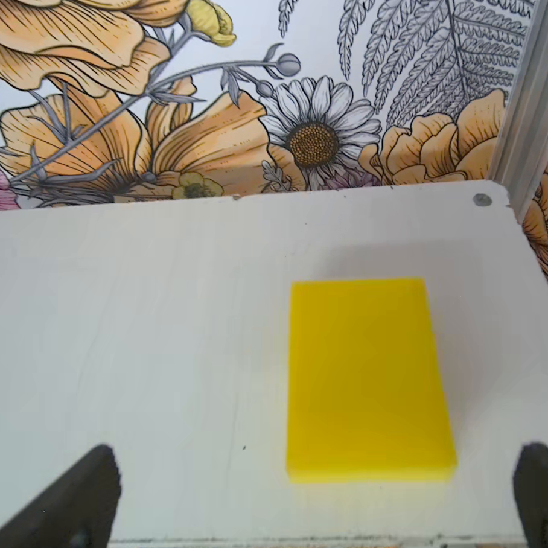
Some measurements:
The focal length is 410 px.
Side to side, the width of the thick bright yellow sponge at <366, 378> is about 2.7in.
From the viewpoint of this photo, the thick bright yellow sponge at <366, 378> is 7.2in away.
